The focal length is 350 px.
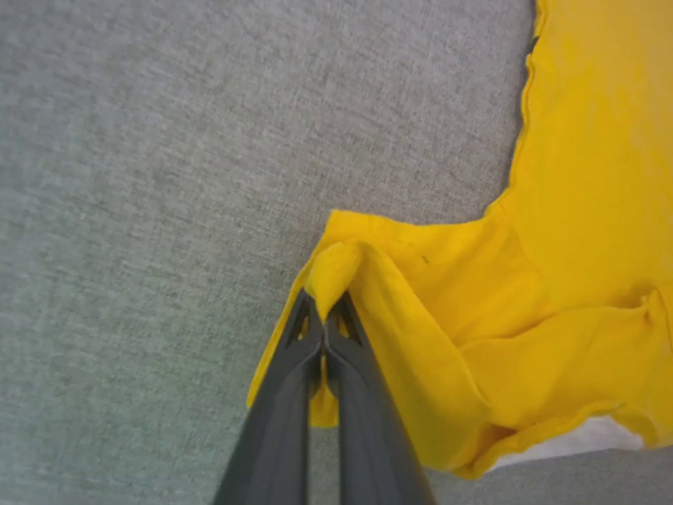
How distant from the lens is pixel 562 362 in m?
0.141

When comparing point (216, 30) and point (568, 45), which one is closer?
point (216, 30)

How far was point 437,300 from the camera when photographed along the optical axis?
0.123 m

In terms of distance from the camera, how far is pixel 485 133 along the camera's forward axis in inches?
5.38

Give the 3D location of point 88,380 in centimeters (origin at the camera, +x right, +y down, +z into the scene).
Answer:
(-6.9, 3.5, 9.4)

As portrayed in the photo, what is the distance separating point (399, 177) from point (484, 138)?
4.3cm

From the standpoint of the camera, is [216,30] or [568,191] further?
[568,191]

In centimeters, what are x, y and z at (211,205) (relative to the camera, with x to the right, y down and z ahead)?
(-3.7, -1.4, 10.3)

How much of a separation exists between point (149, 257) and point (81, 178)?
0.091ft

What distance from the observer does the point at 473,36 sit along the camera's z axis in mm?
139

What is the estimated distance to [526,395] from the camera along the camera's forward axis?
13.7 centimetres

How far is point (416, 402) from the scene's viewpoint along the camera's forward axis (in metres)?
0.107

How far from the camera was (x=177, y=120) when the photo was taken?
100mm

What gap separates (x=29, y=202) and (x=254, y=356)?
75mm

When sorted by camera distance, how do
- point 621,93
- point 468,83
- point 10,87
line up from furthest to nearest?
point 621,93
point 468,83
point 10,87

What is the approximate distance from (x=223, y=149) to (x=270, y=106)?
0.068 ft

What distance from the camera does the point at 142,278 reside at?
3.83 inches

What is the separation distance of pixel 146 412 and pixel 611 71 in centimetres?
24.5

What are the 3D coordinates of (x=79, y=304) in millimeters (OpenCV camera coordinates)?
(-70, 14, 93)

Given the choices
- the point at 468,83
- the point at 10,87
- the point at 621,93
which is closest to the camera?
the point at 10,87

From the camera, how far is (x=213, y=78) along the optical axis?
0.339 feet

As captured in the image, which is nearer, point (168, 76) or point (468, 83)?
point (168, 76)

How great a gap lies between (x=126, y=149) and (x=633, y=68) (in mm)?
239
